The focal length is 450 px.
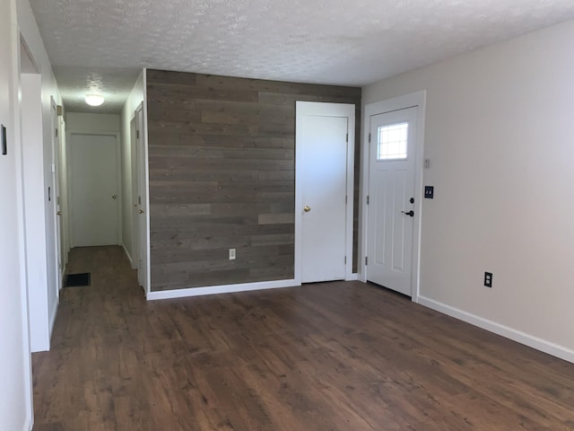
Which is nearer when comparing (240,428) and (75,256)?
(240,428)

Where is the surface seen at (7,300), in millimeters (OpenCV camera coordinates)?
(-1172, 356, 1881)

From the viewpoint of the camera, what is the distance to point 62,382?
2879 millimetres

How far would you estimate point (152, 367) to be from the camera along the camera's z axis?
10.2ft

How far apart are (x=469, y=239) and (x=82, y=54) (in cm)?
386

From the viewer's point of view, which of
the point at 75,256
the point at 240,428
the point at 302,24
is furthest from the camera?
the point at 75,256

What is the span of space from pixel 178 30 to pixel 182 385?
2517mm

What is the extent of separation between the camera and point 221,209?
4.99 metres

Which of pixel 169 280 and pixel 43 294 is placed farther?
pixel 169 280

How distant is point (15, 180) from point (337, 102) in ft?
13.1

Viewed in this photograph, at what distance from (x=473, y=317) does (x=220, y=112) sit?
3.26 m

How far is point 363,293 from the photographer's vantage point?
16.7 feet

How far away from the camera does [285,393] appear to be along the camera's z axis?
2.74 metres

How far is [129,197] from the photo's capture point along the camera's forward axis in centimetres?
688

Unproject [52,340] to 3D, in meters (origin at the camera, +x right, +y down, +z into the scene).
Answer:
(-1.89, 1.01, 3.60)

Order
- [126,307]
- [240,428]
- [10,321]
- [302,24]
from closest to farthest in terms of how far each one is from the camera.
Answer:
1. [10,321]
2. [240,428]
3. [302,24]
4. [126,307]

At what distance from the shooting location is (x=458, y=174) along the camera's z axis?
4098 millimetres

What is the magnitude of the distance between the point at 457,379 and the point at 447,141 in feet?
7.27

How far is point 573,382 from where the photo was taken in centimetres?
289

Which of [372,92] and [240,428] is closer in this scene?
[240,428]

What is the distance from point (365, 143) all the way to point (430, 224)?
4.87 ft

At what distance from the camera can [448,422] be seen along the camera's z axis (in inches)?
95.0

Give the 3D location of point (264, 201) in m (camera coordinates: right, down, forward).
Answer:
(-0.26, -0.16, 5.19)
